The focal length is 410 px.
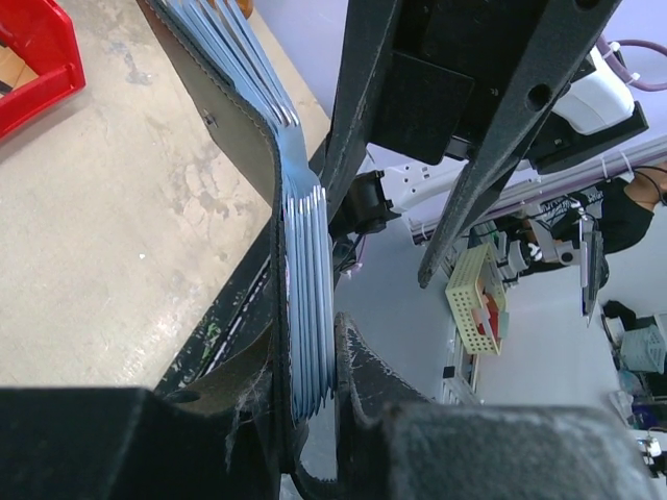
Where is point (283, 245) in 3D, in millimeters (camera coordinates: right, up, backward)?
(-13, 2, -98)

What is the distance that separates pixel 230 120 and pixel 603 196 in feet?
5.563

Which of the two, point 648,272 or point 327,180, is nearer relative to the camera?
point 327,180

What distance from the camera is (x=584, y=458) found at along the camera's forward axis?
0.099 feet

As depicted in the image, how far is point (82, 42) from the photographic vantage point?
1.467 feet

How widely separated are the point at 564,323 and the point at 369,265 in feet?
8.833

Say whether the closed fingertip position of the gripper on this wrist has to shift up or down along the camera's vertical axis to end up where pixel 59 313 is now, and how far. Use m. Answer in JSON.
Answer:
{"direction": "down", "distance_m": 0.028}

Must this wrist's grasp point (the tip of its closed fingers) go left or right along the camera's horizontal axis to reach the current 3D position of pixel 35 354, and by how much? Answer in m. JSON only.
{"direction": "left", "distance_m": 0.245}

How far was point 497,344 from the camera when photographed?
3.373ft

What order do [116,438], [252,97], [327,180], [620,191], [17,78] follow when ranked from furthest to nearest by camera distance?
[620,191]
[17,78]
[327,180]
[252,97]
[116,438]

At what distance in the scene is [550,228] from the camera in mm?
902

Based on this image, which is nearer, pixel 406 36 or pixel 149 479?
pixel 149 479

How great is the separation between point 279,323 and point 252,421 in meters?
0.029

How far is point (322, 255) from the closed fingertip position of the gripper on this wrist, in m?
0.052

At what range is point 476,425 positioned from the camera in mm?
32

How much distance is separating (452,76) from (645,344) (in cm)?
322.1

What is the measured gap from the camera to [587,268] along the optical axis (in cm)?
71.9

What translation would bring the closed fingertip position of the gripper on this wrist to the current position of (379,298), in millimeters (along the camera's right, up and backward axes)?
(88, -62, -638)

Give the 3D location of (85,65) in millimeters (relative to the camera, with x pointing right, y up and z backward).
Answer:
(-279, 208, -442)

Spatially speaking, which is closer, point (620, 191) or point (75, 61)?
point (75, 61)

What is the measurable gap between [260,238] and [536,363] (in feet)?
9.130

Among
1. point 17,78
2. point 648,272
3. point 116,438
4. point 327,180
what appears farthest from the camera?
point 648,272

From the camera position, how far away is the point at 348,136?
15.7 cm

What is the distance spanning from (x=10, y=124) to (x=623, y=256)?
3.198 meters

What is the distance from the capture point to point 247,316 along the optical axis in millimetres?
523

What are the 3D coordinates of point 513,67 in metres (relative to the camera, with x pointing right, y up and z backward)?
(0.069, 0.074, -0.159)

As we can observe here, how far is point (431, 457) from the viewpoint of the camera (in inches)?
1.18
